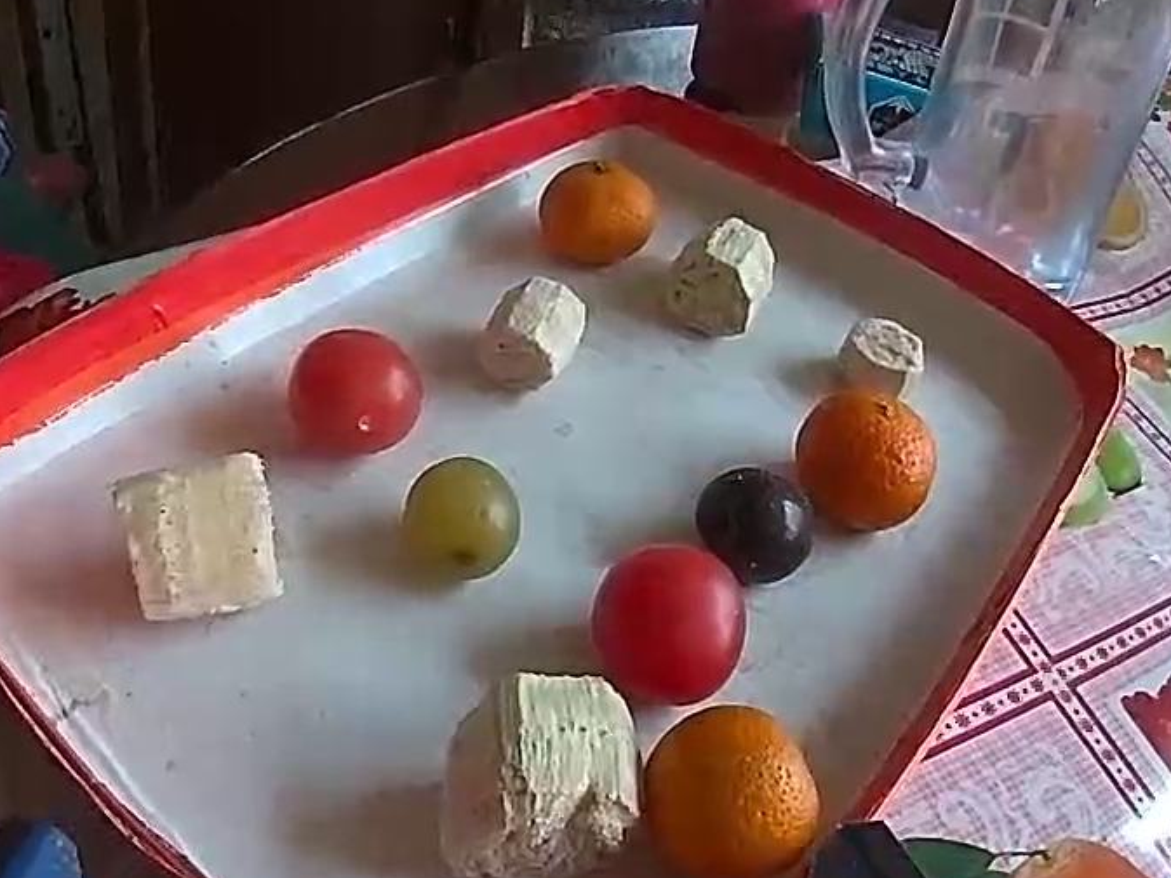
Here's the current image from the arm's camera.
Q: Along the image's horizontal, which way should someone push the orange at (724, 784) to move it toward the green grape at (463, 510), left or right? Answer in JSON.
A: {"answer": "left"}
Q: To carry the orange at (724, 784) over to the green grape at (463, 510), should the arm head toward the right side of the frame? Answer in JSON.
A: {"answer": "no"}
